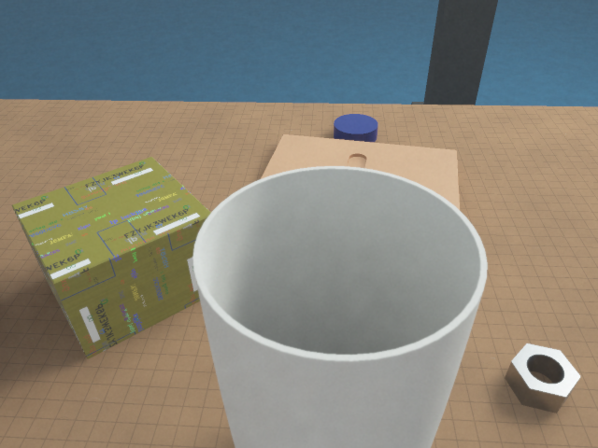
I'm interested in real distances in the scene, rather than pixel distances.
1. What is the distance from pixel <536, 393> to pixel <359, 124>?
Approx. 330 mm.
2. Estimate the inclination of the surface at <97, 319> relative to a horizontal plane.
Approx. 90°.
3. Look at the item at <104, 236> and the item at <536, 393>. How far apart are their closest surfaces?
Approx. 195 mm.
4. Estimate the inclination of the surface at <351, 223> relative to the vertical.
Approx. 1°.
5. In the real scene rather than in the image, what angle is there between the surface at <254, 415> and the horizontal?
Approx. 89°.
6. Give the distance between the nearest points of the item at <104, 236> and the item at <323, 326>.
Approx. 101 mm.
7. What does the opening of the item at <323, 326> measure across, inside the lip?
Approx. 89 mm.
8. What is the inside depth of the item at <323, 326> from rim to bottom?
Approx. 149 mm.
